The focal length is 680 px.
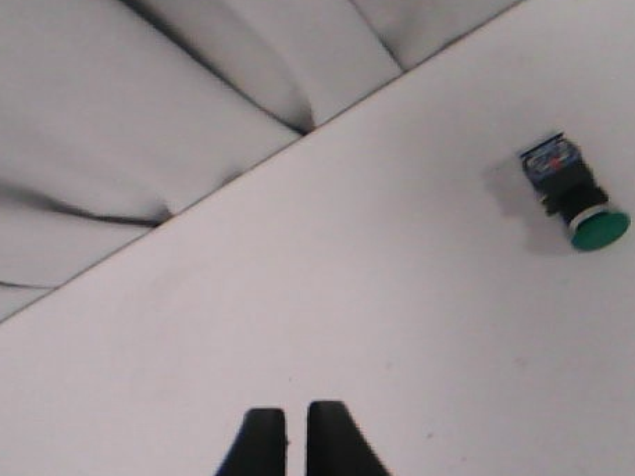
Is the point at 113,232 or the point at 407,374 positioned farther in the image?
the point at 113,232

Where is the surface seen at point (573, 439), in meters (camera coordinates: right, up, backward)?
(0.160, -0.126, -0.430)

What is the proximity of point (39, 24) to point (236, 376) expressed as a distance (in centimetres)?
30.1

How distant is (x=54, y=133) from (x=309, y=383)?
0.254 m

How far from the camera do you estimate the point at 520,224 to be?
0.483m

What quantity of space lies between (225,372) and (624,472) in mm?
295

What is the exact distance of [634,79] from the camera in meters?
0.478

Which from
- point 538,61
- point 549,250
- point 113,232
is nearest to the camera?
point 549,250

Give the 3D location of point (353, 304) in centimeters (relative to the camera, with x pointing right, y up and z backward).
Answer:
(2.8, -5.1, -52.0)

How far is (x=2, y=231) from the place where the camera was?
523mm

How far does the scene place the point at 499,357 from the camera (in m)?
0.463

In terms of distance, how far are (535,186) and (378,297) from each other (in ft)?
0.452

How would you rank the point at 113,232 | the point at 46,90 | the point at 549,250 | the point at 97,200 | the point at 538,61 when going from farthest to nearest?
the point at 113,232 → the point at 97,200 → the point at 538,61 → the point at 549,250 → the point at 46,90

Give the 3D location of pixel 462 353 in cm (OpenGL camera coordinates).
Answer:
(10.0, -8.0, -47.4)

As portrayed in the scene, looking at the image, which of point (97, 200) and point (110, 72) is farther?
point (97, 200)

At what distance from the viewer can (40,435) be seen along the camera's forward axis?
2.026ft

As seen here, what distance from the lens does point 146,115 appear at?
18.50 inches

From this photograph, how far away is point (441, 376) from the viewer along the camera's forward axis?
0.476 m

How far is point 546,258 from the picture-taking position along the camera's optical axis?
18.44 inches

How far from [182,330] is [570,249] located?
317 millimetres

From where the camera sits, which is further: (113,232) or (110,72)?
(113,232)

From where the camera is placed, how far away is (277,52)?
1.486 feet

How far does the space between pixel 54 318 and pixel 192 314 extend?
15.8cm
